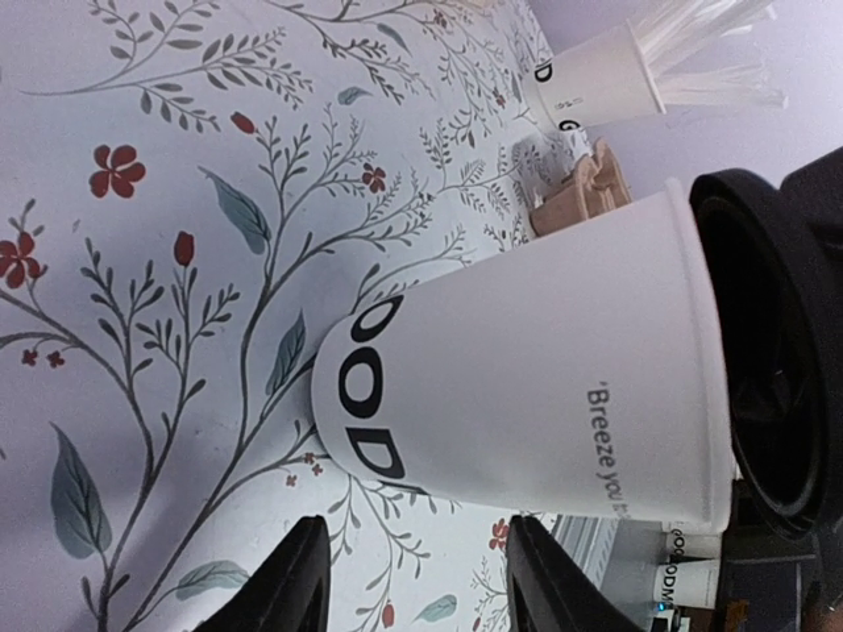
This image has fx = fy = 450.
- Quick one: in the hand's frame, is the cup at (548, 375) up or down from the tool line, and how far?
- up by 4.0 centimetres
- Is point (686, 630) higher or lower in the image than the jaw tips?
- lower
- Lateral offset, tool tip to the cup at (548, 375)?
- right by 2.5 centimetres
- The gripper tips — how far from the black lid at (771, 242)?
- approximately 9.3 centimetres
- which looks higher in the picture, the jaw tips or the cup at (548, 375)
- the cup at (548, 375)
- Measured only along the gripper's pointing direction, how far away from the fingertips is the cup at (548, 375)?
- approximately 0.7 centimetres
